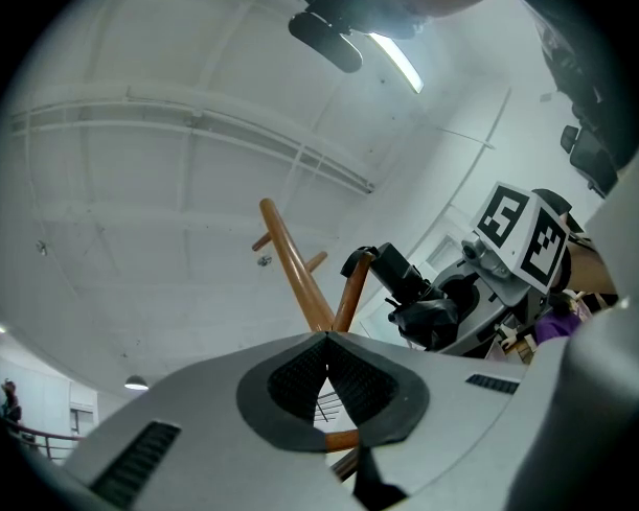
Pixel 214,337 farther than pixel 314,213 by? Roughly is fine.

Close to 0.8m.

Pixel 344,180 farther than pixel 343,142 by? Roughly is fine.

Close to 0.4m.

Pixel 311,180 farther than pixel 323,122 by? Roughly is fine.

Close to 0.6m.

